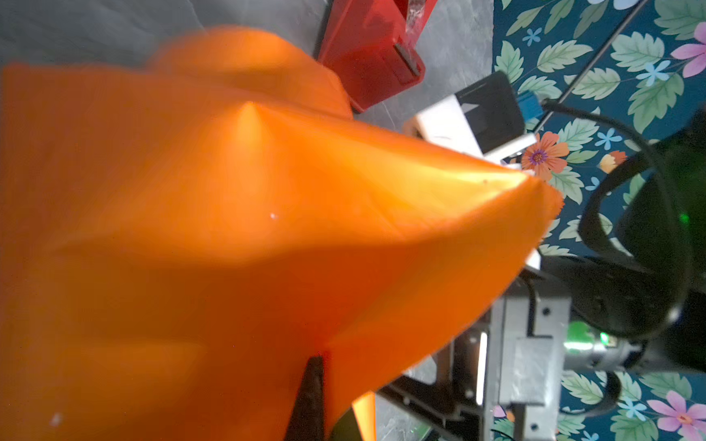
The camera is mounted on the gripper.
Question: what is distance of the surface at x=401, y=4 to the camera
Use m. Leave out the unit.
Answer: 0.198

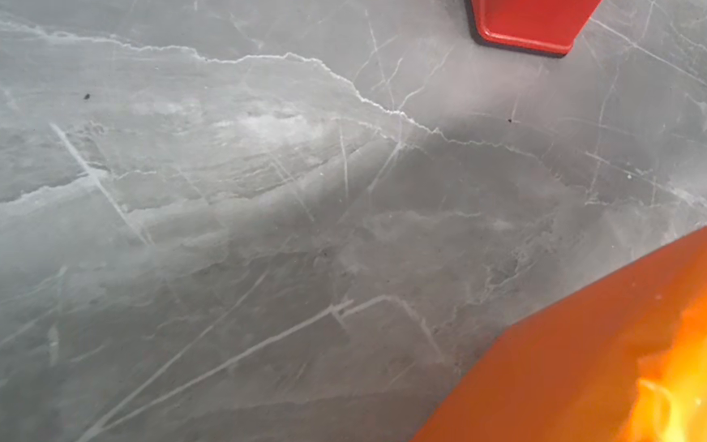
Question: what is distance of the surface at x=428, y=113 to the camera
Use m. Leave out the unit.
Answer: 0.259

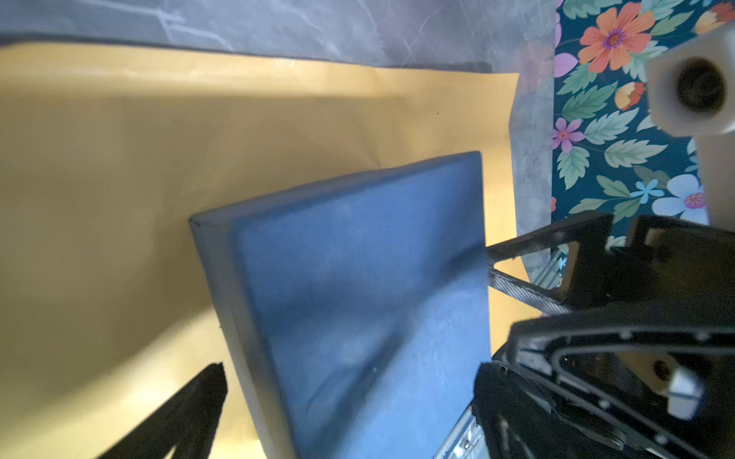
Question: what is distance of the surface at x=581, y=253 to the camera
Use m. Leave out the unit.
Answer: 0.153

